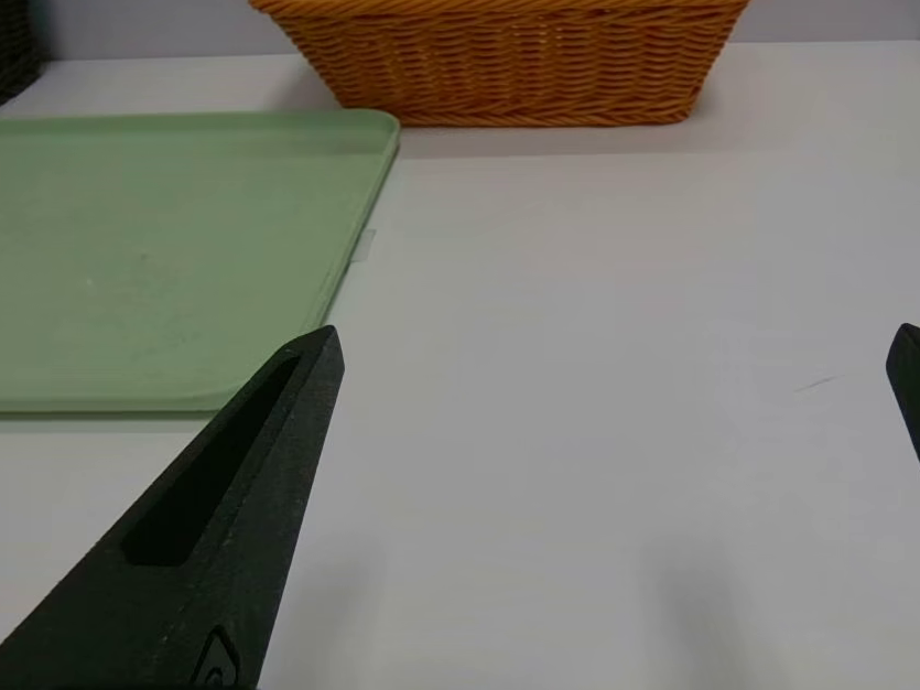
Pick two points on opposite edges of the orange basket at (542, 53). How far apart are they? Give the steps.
True size ~ 24.1 cm
Opposite edges: (302, 52), (718, 52)
Size in pixels = 718 - 302 = 416 px
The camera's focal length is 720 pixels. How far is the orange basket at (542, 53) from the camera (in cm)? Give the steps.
Distance = focal length * true size / size in pixels = 720 * 24.1 / 416 = 41.7 cm
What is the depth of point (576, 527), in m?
0.224
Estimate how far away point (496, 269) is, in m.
0.334
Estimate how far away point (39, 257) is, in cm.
35.2
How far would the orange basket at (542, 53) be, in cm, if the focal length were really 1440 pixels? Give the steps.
Distance = focal length * true size / size in pixels = 1440 * 24.1 / 416 = 83.4 cm
